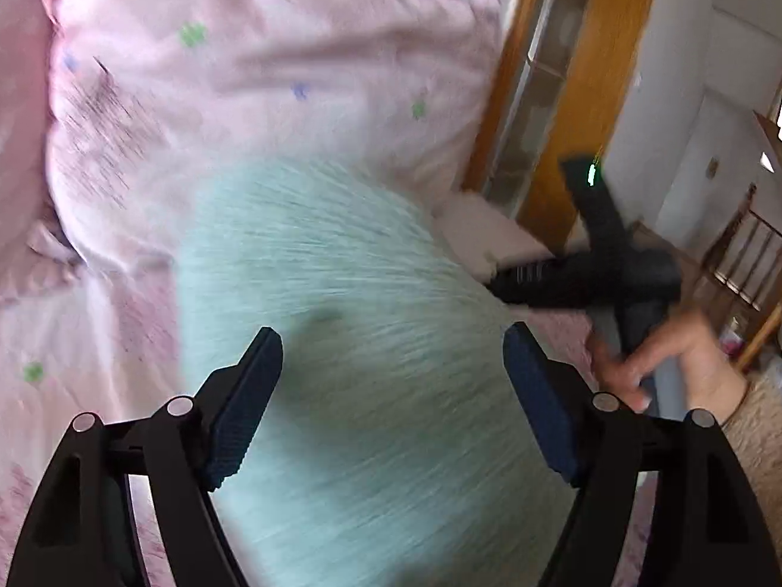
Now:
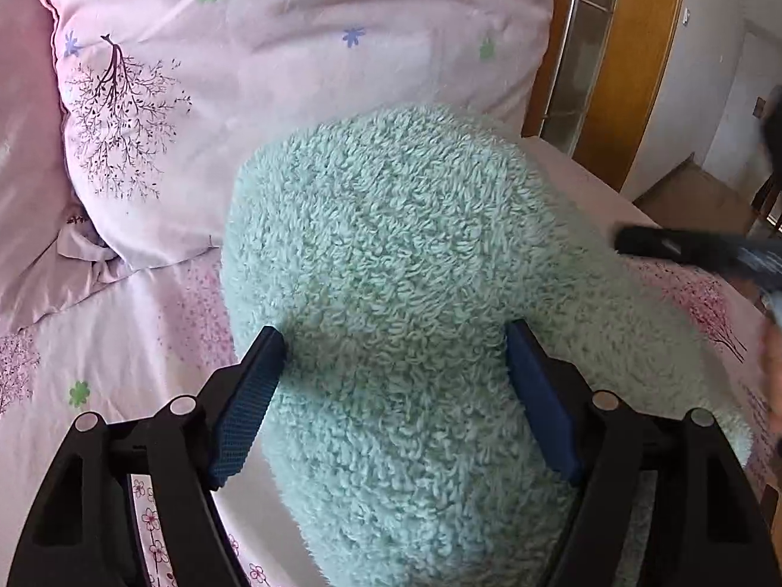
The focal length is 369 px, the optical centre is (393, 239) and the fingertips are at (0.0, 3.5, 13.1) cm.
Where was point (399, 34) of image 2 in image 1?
[340, 92]
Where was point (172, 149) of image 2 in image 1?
[139, 169]
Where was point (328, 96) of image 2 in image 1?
[274, 139]
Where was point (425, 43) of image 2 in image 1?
[363, 101]
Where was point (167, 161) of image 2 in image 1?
[134, 179]
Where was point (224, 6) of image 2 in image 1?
[198, 51]
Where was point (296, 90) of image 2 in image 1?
[249, 132]
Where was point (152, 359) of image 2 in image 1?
[102, 351]
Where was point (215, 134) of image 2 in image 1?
[176, 162]
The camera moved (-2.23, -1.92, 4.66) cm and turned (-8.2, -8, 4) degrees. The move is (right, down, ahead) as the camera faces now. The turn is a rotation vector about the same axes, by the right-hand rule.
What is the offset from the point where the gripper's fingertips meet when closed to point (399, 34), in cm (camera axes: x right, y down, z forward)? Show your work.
Same point in image 1: (340, 92)
Lens distortion: too large to triangulate
Estimated depth ~ 27.7 cm
Right of the camera ~ 0.5 cm
Down from the camera ~ -17.3 cm
Offset = (right, down, depth) - fingertips = (0.5, -17.3, 27.7) - (0.0, 3.5, 13.1) = (0.5, -20.8, 14.6) cm
Between the fingers? no
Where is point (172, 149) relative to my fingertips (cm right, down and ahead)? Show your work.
Same point in image 1: (139, 169)
Lens distortion: too large to triangulate
Estimated depth ~ 26.2 cm
Right of the camera ~ -18.5 cm
Down from the camera ~ -7.6 cm
Offset = (right, down, depth) - fingertips = (-18.5, -7.6, 26.2) - (0.0, 3.5, 13.1) = (-18.5, -11.1, 13.1) cm
Between the fingers? no
